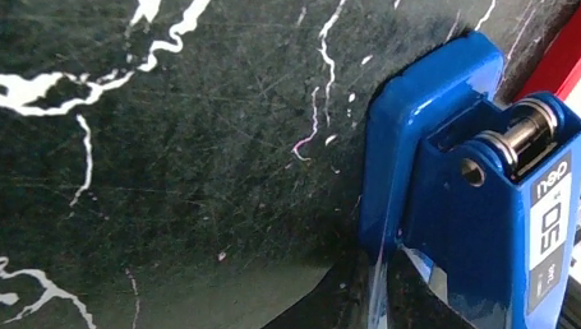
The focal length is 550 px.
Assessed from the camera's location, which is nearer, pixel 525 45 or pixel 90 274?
pixel 90 274

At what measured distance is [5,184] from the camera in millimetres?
67

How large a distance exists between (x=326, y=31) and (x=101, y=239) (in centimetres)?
4.4

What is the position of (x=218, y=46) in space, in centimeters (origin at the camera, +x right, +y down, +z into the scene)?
(-0.9, -1.5, 7.3)

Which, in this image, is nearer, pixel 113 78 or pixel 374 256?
pixel 113 78

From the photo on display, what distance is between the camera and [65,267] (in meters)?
0.081

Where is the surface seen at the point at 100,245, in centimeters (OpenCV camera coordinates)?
(-2.6, 1.2, 8.3)

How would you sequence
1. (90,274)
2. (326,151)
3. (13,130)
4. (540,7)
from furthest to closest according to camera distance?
(540,7) → (326,151) → (90,274) → (13,130)

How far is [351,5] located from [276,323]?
52mm

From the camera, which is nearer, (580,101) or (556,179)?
(556,179)

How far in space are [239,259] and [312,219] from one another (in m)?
0.019

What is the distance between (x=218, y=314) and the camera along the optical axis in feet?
0.391

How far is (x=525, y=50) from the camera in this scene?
139 millimetres

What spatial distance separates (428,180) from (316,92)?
3.3 centimetres

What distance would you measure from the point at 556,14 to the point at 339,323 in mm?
102

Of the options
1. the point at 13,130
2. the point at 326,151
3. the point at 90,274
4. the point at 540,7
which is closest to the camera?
the point at 13,130

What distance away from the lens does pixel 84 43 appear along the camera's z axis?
2.44 inches

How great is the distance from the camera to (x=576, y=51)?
0.455ft

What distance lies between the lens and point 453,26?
0.108 m

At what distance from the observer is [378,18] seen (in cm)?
9.1

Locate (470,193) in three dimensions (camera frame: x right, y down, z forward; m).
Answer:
(0.034, 0.005, 0.102)

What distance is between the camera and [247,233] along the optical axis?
0.106 meters
